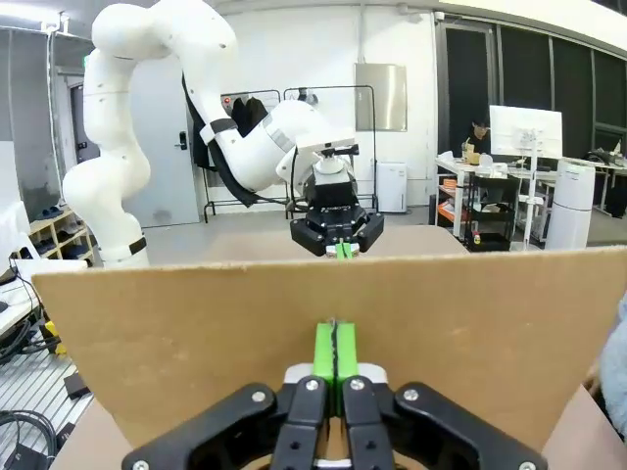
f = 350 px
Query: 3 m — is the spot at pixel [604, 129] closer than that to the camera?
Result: No
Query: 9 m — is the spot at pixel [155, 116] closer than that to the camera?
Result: Yes
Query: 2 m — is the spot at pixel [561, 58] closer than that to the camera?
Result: No
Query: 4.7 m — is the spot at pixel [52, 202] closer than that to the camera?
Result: Yes
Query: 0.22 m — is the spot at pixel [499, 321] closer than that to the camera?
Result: Yes
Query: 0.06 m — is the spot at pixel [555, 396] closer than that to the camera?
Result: No
